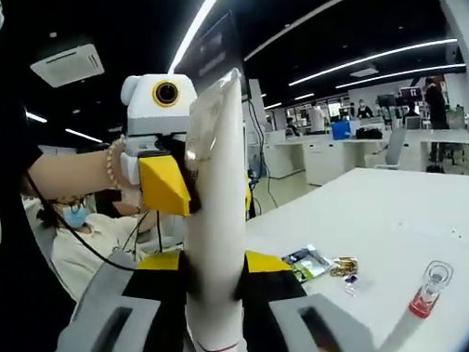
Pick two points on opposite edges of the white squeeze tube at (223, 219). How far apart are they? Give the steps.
True size ≈ 2.8 cm
Endpoints: (187, 219), (245, 220)
Size in pixels = √((245 - 187)² + (220 - 219)²) = 58 px
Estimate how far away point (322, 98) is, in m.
5.408
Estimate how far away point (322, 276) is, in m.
0.332
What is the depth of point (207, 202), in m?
0.086
